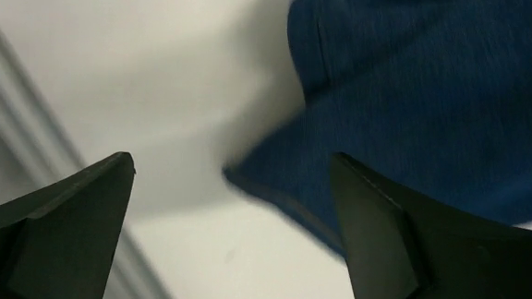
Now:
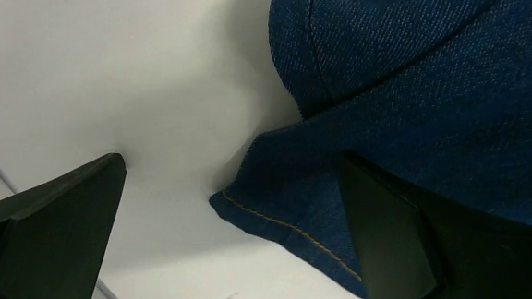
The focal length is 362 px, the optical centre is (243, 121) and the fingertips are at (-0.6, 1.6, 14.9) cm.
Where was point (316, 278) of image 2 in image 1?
[309, 238]
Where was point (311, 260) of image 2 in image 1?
[305, 224]
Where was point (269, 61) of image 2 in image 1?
[285, 49]
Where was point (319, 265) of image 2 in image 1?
[311, 229]
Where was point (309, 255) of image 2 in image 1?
[304, 220]
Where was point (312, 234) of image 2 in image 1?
[307, 206]
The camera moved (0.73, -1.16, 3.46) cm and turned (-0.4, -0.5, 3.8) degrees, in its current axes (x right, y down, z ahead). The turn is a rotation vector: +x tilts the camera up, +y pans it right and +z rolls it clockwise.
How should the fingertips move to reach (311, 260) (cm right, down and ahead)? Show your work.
In image 1: (305, 224)
Lens distortion: small
Corrected for the turn = (305, 224) rotated by (0.4, 0.5, -3.8) degrees = (315, 217)
Disparity in y = 217 - 260 = -43 px
Pixels from centre = 217 - 121 = 96 px
Depth = (focal length · move down - pixels from centre · move ahead) / disparity = (362 · (-1.16) - 96 · 3.46) / (-43) = (-419.92 - 332.16) / (-43) = -752.08 / (-43) = 17.5 cm
Right of the camera = (x - centre x) · depth / focal length = (311 - 243) · 17.5 / 362 = 3.3 cm
Down from the camera = (y - centre y) · depth / focal length = (260 - 121) · 17.5 / 362 = 6.7 cm
Offset = (right, down, depth) - fingertips = (3.3, 6.7, 17.5) - (-0.6, 1.6, 14.9) = (3.9, 5.1, 2.6) cm
If I closed now, would that point be between the fingertips? no
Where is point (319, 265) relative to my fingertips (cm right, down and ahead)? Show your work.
In image 1: (311, 229)
Lens distortion: small
Corrected for the turn = (311, 229) rotated by (0.4, 0.5, -3.8) degrees = (321, 222)
Disparity in y = 222 - 265 = -43 px
Pixels from centre = 222 - 121 = 101 px
Depth = (focal length · move down - pixels from centre · move ahead) / disparity = (362 · (-1.16) - 101 · 3.46) / (-43) = (-419.92 - 349.46) / (-43) = -769.38 / (-43) = 17.9 cm
Right of the camera = (x - centre x) · depth / focal length = (319 - 243) · 17.9 / 362 = 3.8 cm
Down from the camera = (y - centre y) · depth / focal length = (265 - 121) · 17.9 / 362 = 7.1 cm
Offset = (right, down, depth) - fingertips = (3.8, 7.1, 17.9) - (-0.6, 1.6, 14.9) = (4.4, 5.5, 3.0) cm
If I closed now, would that point be between the fingertips? no
